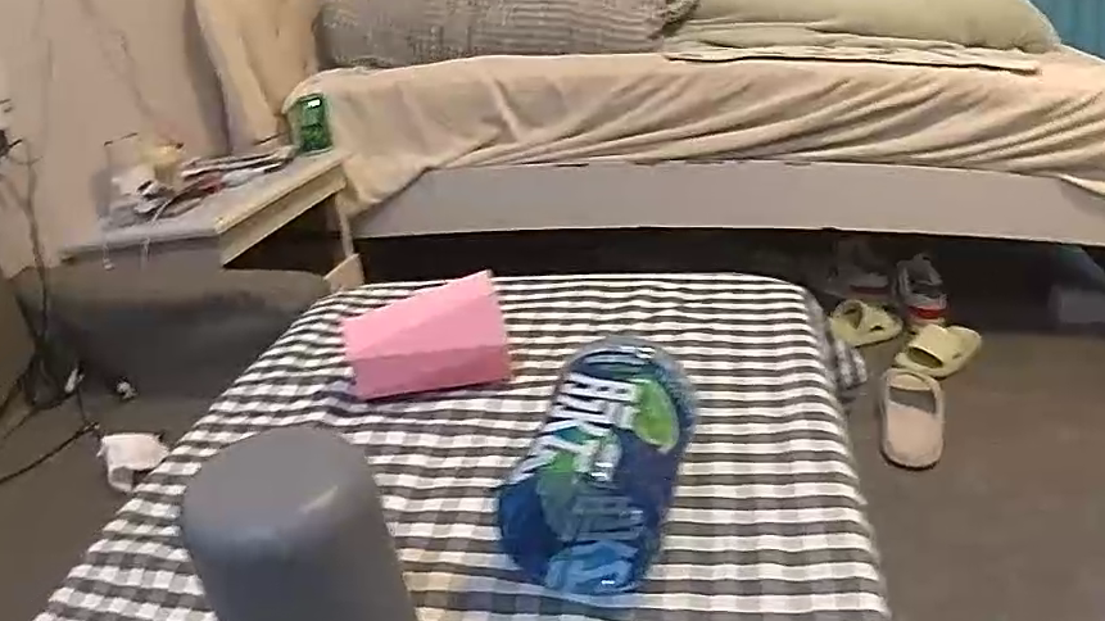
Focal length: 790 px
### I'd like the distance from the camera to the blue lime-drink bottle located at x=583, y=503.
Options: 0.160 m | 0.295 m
0.295 m

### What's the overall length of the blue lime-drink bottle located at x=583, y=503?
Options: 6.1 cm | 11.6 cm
11.6 cm

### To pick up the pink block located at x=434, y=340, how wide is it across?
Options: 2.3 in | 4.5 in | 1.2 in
2.3 in

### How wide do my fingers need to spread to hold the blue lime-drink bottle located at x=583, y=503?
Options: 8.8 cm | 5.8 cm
5.8 cm

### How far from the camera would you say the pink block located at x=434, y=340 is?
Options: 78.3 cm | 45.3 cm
45.3 cm

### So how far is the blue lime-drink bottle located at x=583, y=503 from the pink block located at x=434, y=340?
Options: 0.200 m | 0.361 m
0.200 m

